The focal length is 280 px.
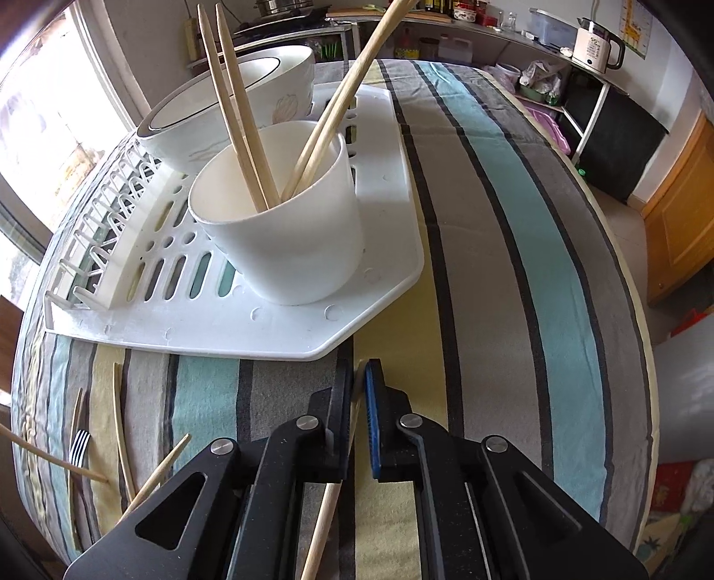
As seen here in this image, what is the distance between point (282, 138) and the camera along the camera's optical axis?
10.8 centimetres

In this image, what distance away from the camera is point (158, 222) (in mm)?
181

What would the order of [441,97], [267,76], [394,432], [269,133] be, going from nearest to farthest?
[394,432]
[269,133]
[267,76]
[441,97]

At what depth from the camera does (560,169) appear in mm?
179

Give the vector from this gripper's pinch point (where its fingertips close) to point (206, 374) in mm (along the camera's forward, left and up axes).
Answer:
(1, 82, -4)

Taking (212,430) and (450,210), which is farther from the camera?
(450,210)

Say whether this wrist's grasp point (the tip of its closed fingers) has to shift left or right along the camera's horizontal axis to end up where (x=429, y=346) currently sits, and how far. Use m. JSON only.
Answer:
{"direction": "right", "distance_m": 0.035}

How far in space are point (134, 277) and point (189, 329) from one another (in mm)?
90

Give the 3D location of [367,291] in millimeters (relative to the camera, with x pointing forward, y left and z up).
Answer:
(123, -5, 4)

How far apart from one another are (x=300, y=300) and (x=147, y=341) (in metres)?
0.10

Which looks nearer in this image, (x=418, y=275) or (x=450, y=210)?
(x=418, y=275)

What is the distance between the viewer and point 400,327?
13.4 cm

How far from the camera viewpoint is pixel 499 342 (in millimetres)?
126

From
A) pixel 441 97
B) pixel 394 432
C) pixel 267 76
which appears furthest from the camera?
pixel 441 97

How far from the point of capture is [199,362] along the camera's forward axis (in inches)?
5.23

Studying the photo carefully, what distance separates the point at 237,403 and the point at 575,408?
0.18 m

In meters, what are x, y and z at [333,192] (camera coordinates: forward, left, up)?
(0.088, 0.007, 0.036)

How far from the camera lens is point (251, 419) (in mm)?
119

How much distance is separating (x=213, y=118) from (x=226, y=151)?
45 mm

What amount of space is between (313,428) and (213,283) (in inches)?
4.34

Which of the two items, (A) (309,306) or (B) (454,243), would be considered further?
(B) (454,243)

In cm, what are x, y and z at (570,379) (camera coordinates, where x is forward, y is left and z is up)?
(11.2, -11.9, -4.4)

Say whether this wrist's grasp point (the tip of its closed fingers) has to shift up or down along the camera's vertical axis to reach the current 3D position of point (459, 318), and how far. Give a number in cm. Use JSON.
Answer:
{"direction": "up", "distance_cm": 2.7}

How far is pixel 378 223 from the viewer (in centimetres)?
14.1

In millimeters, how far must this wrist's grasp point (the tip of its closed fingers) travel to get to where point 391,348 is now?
21

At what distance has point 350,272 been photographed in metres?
0.13

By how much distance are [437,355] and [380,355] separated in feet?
0.09
